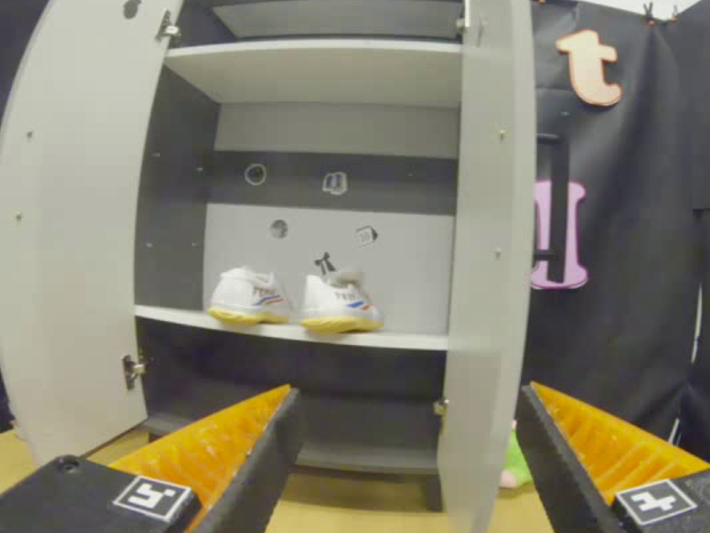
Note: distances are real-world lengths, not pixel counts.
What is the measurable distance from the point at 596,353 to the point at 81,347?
3.884 feet

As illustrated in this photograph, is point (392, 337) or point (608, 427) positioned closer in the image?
point (608, 427)

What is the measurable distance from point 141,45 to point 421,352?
795mm

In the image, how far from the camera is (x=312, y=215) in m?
0.840

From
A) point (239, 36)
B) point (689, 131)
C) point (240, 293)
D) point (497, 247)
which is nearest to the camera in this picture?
point (497, 247)

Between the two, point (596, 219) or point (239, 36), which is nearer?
point (239, 36)

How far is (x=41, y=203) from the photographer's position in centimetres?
39.2

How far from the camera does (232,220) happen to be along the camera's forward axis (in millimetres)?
860

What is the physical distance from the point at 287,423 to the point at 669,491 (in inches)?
4.71

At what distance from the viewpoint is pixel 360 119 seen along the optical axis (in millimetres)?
814

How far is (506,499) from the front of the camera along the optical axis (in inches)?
24.26

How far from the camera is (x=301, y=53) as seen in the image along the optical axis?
1.894 feet

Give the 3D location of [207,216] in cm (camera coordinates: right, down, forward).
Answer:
(-31.7, -11.4, 86.4)

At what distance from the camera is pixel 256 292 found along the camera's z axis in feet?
1.806

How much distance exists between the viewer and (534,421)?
0.418 ft

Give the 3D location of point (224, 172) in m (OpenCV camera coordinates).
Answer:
(-0.281, -0.219, 0.854)

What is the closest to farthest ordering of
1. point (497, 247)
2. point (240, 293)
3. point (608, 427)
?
point (608, 427) < point (497, 247) < point (240, 293)

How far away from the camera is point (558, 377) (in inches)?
41.50

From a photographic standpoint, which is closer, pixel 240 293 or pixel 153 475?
pixel 153 475

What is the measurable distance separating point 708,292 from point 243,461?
4.313 ft

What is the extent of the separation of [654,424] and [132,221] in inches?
58.13

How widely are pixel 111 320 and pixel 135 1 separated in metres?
0.527

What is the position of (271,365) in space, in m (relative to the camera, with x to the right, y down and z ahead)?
(-0.179, 0.238, 0.866)
